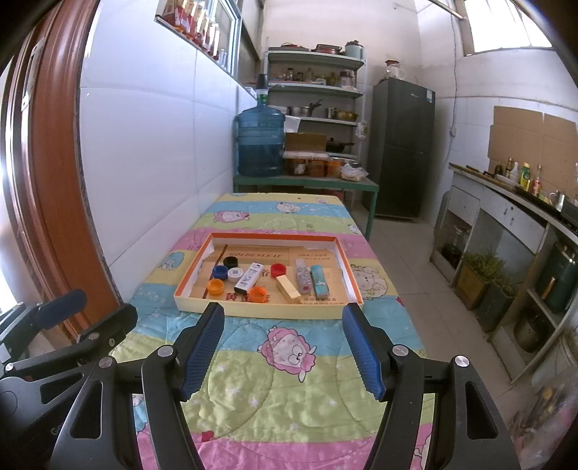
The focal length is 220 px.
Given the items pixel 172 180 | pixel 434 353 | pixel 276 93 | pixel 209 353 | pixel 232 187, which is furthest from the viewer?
pixel 276 93

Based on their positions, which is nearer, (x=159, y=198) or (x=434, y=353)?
(x=159, y=198)

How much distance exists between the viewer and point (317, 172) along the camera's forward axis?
121.4 centimetres

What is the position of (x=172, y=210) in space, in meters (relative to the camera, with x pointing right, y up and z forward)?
(-0.292, 0.096, 0.524)

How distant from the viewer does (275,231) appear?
0.599 metres

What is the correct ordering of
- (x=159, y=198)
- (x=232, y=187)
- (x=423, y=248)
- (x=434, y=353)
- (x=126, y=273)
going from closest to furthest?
(x=126, y=273)
(x=159, y=198)
(x=434, y=353)
(x=232, y=187)
(x=423, y=248)

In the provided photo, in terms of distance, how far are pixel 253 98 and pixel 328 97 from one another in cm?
101.3

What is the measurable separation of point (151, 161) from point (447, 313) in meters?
1.480

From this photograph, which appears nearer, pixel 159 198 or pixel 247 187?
pixel 159 198

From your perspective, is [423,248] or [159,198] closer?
[159,198]

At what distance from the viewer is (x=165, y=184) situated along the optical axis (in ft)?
1.563

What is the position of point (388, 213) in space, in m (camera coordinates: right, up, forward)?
(1.096, 0.358, 2.157)

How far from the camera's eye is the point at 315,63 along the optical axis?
1.818 metres

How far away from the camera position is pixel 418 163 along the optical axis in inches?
73.77

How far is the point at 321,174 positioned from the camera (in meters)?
1.219

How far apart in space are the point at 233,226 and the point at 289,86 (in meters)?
1.960

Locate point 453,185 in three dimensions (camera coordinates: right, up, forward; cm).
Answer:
(113.8, 41.8, 115.1)

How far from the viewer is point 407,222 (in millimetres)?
2156

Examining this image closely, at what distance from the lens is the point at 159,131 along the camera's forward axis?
0.403 m

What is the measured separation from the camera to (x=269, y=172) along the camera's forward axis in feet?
3.847

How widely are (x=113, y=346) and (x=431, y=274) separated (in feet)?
5.532

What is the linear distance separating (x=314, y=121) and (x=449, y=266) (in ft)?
6.003

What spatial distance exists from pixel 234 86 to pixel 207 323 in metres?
1.229
